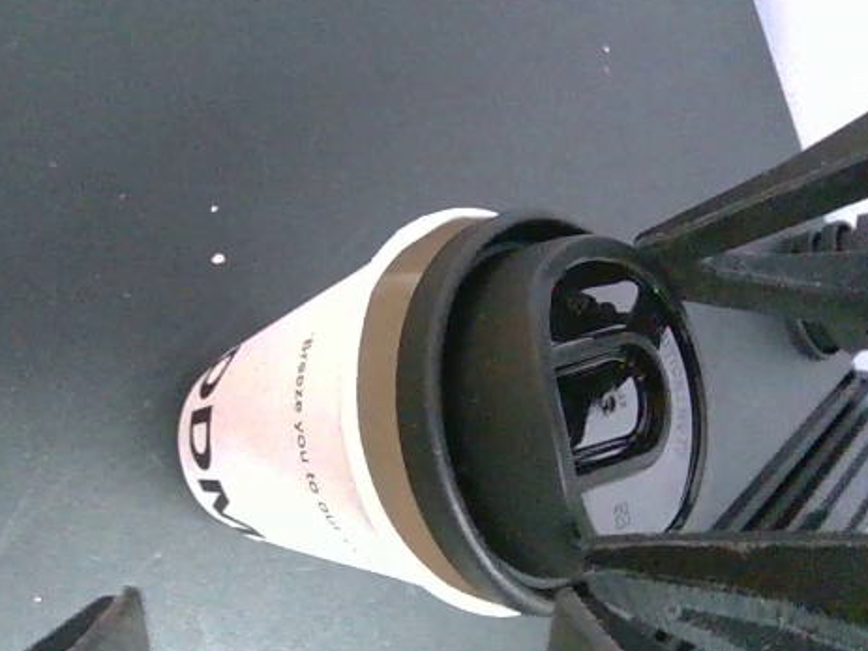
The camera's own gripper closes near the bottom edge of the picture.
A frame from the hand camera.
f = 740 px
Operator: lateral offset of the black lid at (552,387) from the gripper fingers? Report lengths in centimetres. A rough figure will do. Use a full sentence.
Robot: The arm's lateral step to align the jaws with the black lid at (552,387) is 3 centimetres right.
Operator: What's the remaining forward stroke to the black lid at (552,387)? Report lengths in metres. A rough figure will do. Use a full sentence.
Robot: Depth-wise, along the approach, the black lid at (552,387) lies in front of the fingers by 0.04 metres.
